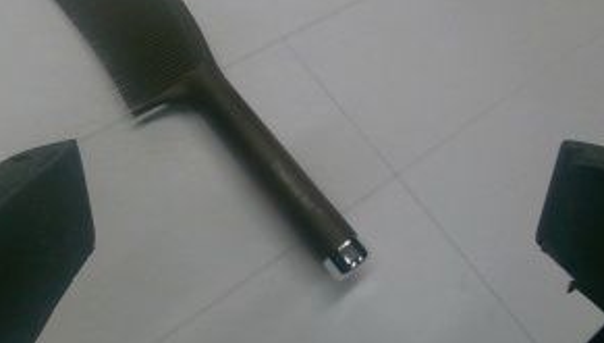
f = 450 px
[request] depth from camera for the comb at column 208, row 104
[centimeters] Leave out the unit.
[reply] 20.5
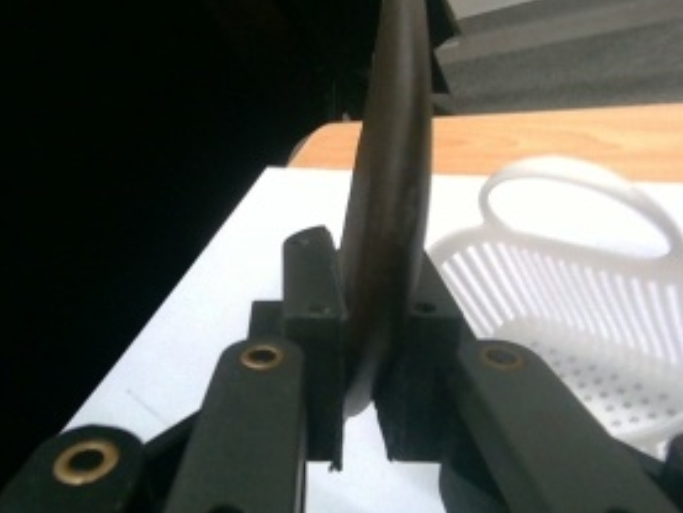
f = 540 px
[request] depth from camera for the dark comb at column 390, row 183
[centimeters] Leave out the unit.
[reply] 7.0
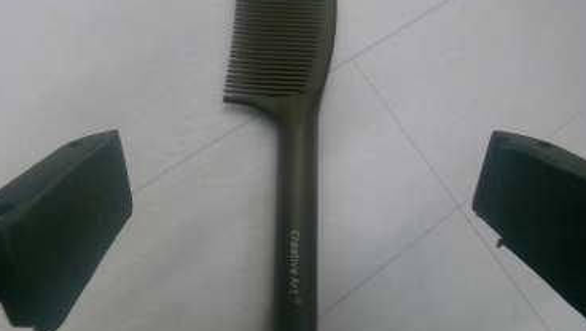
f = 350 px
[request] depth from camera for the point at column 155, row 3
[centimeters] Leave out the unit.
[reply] 17.2
